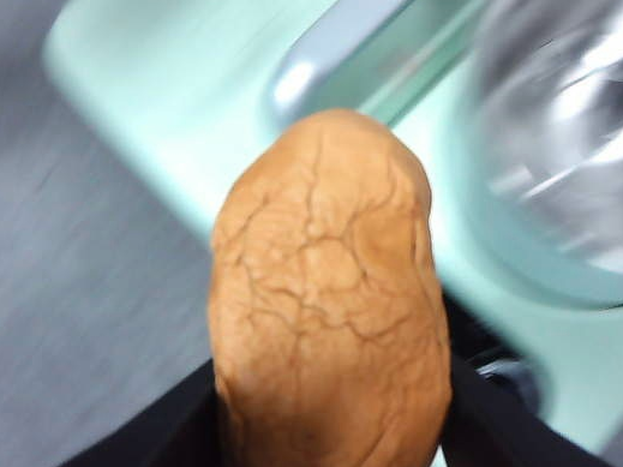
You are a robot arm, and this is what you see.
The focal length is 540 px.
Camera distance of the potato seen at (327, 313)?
9.7 cm.

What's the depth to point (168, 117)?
27.4 cm.

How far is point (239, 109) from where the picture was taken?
26.9 cm.

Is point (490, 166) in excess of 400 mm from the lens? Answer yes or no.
No.

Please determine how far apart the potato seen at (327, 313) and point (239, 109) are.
19.2 cm.

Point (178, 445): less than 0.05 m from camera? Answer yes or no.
No.

